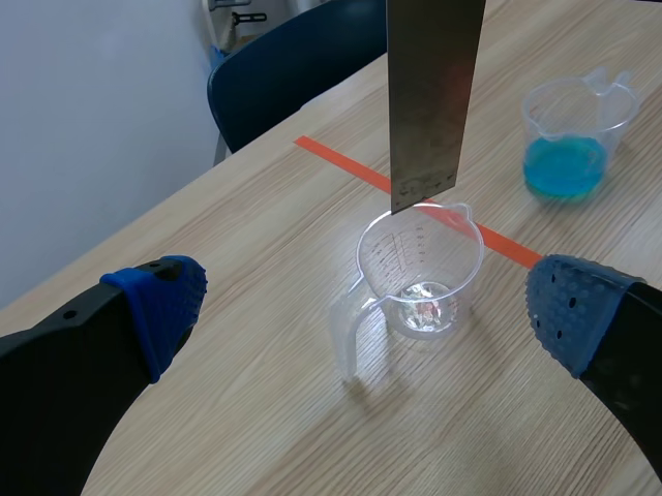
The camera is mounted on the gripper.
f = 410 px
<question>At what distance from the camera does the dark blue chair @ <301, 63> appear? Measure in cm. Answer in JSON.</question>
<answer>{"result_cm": 71.1}</answer>
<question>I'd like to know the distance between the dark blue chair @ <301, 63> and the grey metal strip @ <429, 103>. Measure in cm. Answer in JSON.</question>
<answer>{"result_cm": 55.4}</answer>
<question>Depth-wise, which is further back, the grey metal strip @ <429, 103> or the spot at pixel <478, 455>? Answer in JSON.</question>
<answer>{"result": "spot at pixel <478, 455>"}</answer>
